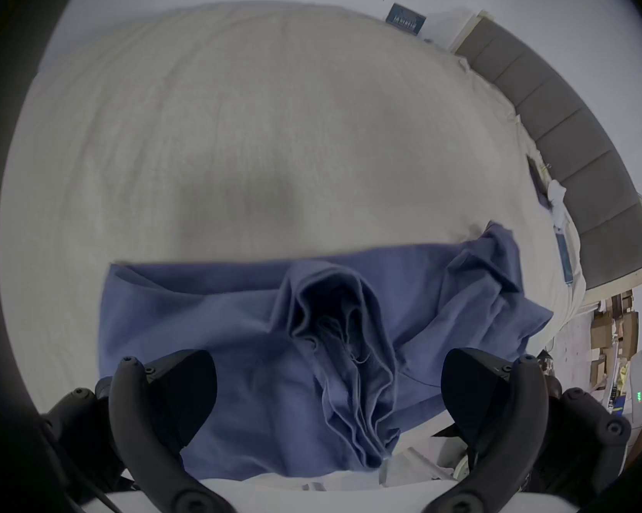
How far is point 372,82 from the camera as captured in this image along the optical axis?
0.27 meters

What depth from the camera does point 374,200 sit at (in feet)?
0.67

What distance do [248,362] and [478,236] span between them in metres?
0.29

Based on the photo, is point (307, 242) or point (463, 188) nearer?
point (307, 242)

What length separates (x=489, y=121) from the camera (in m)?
0.37

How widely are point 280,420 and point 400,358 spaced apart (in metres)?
0.10

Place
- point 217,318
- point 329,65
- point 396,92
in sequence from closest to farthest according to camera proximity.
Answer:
1. point 217,318
2. point 329,65
3. point 396,92

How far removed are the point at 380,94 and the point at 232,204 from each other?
27.6cm

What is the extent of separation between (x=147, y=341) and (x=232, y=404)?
0.07 meters

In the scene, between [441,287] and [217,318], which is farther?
[441,287]

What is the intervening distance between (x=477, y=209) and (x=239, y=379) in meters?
0.34

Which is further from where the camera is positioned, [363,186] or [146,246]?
[363,186]

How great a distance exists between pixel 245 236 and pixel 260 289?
44 mm

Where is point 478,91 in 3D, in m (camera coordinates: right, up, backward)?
(0.488, 0.512, -0.426)

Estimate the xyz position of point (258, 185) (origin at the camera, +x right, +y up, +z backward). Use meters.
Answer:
(-0.053, 0.060, -0.175)

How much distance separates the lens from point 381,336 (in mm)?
129

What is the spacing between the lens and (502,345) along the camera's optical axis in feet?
0.50

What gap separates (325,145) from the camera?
205 mm

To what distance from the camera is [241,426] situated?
0.11 m

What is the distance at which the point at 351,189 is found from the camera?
19.9 centimetres

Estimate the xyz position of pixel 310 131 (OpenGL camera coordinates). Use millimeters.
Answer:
(-12, 131, -204)

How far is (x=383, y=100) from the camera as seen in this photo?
0.846 ft

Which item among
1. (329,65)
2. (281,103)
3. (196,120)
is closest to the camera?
(196,120)
